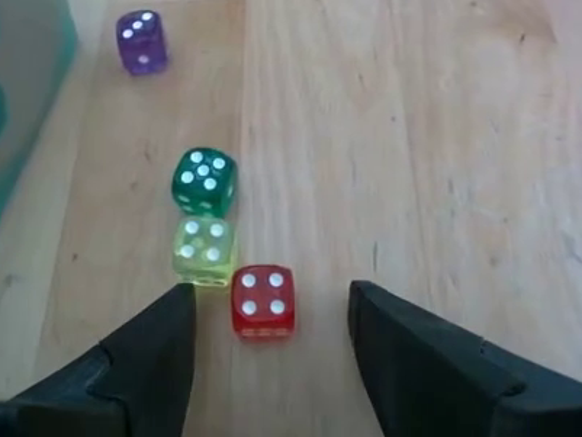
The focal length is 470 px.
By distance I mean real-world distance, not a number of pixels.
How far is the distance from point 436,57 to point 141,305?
0.359ft

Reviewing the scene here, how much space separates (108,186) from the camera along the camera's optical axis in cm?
12.4

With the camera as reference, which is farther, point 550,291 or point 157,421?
point 550,291

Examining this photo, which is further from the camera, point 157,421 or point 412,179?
point 412,179

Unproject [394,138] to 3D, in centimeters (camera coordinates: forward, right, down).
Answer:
(13.3, 2.7, -2.2)

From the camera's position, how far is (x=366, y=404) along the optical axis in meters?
0.105

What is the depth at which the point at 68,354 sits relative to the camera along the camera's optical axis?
0.106 metres

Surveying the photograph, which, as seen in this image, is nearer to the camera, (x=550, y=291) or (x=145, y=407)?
(x=145, y=407)

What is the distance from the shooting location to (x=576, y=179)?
0.423 ft

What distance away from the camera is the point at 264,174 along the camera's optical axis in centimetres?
12.7

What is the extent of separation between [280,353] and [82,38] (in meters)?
0.118

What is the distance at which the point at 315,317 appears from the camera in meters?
0.112

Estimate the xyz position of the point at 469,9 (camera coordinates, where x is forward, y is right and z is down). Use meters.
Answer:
(0.152, 0.054, -0.064)

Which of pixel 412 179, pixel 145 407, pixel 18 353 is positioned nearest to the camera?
pixel 145 407

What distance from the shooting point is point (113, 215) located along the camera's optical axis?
0.121 meters

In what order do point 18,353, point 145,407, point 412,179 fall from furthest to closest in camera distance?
point 412,179
point 18,353
point 145,407

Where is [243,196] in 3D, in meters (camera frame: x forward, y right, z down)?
(0.124, -0.013, -0.006)

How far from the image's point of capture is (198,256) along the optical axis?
0.355 feet

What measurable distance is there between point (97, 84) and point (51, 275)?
0.061 meters

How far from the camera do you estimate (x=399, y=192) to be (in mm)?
126

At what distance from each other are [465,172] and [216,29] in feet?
0.282

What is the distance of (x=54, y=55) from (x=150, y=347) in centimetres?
10.5

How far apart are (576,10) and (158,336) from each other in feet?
0.507
